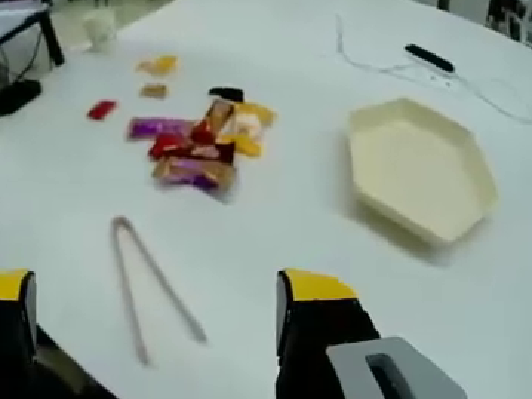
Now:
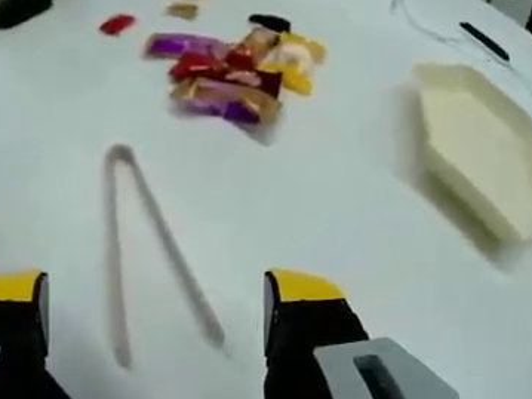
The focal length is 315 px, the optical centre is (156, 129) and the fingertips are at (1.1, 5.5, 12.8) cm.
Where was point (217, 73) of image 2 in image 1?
[184, 150]
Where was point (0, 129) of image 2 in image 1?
[23, 211]
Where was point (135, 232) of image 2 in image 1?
[141, 280]
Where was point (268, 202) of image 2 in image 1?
[231, 246]
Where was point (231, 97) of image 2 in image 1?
[196, 171]
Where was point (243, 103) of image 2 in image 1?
[205, 175]
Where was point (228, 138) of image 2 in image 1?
[198, 203]
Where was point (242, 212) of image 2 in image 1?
[212, 256]
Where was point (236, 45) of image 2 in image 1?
[199, 122]
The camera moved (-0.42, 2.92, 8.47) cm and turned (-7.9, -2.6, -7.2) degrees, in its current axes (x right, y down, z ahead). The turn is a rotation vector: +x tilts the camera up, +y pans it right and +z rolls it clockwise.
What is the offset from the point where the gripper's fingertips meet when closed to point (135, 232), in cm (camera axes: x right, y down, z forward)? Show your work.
In image 1: (141, 280)
Lens distortion: too large to triangulate
Estimated depth ≈ 18.2 cm
Right of the camera ≈ -1.3 cm
Down from the camera ≈ 6.2 cm
Offset = (right, down, depth) - fingertips = (-1.3, 6.2, 18.2) - (1.1, 5.5, 12.8) = (-2.4, 0.7, 5.4) cm
Is that point where the fingertips would close? no
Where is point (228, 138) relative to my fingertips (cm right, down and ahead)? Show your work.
In image 1: (198, 203)
Lens distortion: too large to triangulate
Estimated depth ≈ 22.7 cm
Right of the camera = (x - centre x) × depth / focal length = (228 - 156) × 22.7 / 315 = 5.2 cm
Down from the camera = (y - centre y) × depth / focal length = (138 - 129) × 22.7 / 315 = 0.6 cm
Offset = (right, down, depth) - fingertips = (5.2, 0.6, 22.7) - (1.1, 5.5, 12.8) = (4.1, -4.9, 9.9) cm
Is that point where the fingertips would close? no
